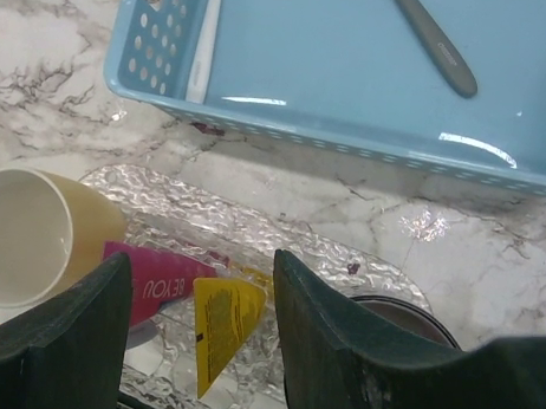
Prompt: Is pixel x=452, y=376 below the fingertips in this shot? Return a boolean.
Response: True.

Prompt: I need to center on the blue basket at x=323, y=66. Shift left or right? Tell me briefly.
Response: right

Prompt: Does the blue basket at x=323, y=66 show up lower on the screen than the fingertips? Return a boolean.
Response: False.

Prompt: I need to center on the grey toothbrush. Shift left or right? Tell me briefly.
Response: right

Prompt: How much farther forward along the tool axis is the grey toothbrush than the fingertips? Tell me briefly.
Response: About 19 centimetres, forward only.

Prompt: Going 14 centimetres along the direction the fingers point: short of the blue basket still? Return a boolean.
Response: true

